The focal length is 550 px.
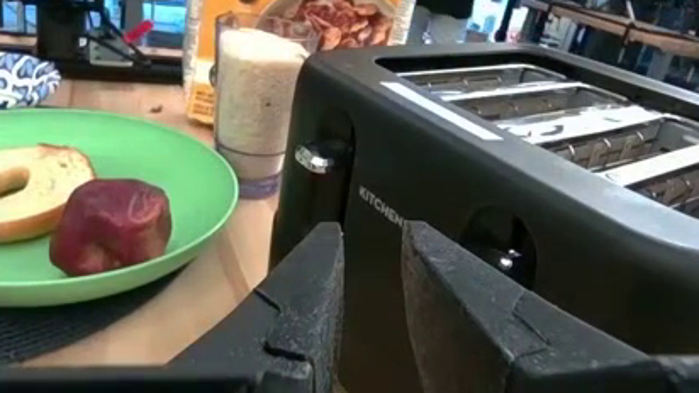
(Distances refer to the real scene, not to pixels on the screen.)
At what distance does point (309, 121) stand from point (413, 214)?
8.9cm

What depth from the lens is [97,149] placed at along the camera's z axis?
0.447m

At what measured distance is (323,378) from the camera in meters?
0.074

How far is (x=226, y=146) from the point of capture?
1.537ft

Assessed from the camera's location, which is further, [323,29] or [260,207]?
[323,29]

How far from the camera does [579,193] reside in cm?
16.7

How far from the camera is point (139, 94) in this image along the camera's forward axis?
634 millimetres

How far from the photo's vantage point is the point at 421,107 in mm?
227

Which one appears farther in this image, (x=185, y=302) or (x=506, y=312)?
(x=185, y=302)

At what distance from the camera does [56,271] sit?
331mm

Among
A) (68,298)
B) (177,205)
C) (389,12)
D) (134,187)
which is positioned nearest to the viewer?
(68,298)

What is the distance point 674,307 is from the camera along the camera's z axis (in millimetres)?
148

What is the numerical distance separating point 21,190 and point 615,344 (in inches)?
16.87

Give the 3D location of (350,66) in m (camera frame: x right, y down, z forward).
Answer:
(0.000, -0.065, 0.274)

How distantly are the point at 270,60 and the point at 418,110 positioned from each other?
0.228 meters

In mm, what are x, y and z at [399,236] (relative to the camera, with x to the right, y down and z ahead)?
(21, 16, 232)

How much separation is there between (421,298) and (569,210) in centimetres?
8.8

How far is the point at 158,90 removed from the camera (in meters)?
0.656

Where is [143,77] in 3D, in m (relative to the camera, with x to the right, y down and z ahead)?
(-0.256, -0.149, 0.670)

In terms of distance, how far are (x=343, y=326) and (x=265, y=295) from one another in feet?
0.701

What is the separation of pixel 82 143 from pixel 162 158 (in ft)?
0.234

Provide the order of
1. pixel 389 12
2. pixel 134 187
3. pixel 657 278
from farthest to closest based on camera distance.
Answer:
pixel 389 12 > pixel 134 187 > pixel 657 278

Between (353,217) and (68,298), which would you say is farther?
(68,298)
